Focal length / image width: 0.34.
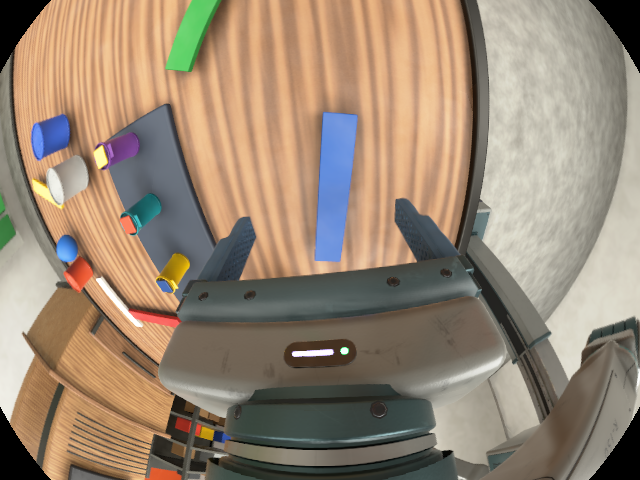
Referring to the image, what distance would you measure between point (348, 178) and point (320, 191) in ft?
0.096

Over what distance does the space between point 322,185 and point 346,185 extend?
0.023 m

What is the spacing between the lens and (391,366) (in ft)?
0.149

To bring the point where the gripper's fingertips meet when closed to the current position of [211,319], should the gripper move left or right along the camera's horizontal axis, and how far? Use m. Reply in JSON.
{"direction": "left", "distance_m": 0.040}

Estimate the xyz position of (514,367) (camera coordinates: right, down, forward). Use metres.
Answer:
(4.793, 3.142, 3.139)

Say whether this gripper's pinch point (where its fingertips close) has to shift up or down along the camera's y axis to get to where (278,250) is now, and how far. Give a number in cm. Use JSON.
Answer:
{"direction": "down", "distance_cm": 3.0}

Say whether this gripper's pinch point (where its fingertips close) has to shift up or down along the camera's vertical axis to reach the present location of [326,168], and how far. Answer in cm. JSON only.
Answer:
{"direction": "up", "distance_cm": 4.8}

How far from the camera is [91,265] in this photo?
29.1 cm

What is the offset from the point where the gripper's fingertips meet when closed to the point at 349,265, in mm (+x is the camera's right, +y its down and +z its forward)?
(36, 50, 118)

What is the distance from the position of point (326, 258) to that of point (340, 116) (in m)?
0.152

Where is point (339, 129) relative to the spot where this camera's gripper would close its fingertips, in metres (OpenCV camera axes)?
(0.014, -0.078, 0.007)

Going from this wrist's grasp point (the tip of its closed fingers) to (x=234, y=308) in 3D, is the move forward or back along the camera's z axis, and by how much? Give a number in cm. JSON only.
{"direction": "back", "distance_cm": 9.4}

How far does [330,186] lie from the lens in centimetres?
20.0

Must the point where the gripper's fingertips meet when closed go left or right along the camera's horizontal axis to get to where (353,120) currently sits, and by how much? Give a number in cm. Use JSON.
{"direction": "right", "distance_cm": 2.6}

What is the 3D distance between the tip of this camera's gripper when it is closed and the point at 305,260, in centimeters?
12.2

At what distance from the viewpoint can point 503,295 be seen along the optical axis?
24.26 inches

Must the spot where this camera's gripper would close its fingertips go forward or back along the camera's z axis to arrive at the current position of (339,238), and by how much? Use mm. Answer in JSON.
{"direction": "forward", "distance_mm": 70}

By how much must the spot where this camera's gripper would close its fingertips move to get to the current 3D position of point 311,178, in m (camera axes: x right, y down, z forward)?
(-0.011, -0.046, 0.052)

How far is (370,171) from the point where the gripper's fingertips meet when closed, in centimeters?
8.7

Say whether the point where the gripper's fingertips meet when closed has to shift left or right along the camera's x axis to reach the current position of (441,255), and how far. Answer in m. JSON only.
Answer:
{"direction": "right", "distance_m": 0.058}
